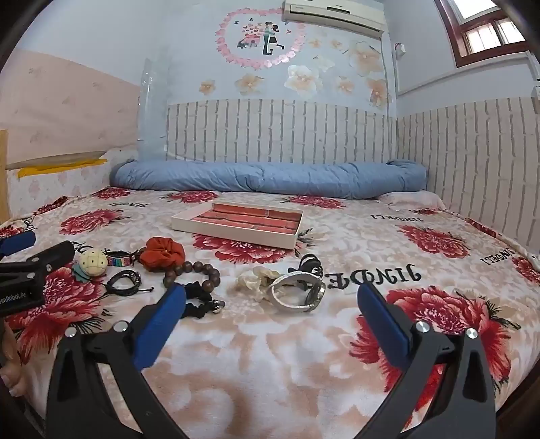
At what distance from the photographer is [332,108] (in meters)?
1.331

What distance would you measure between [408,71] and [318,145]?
1.010 metres

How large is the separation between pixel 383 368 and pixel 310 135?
148.1 centimetres

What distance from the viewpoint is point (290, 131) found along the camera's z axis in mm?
1394

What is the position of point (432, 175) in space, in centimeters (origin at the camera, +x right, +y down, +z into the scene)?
(100.6, -28.9, 98.0)

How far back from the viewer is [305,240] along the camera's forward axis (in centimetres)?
51.8

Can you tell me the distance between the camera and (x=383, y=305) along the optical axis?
8.2 cm

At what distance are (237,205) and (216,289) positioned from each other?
0.446 metres

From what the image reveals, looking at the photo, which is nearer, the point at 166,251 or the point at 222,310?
the point at 222,310

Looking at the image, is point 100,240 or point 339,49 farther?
point 339,49

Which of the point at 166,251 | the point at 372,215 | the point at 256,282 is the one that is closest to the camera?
the point at 256,282

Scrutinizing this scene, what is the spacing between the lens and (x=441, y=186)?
90.2 cm

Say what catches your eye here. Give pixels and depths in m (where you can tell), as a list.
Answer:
- tray (238, 224)
- black scrunchie (199, 300): 0.259 m
- cream hair clip (253, 278)
- silver watch (299, 292): 0.305 m

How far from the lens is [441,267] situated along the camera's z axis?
0.346m

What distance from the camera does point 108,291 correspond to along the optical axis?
23.6 cm

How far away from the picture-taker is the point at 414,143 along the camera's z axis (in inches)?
45.05

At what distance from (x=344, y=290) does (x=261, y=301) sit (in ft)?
0.445

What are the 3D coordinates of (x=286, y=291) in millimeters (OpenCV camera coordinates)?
(24, 107, 303)
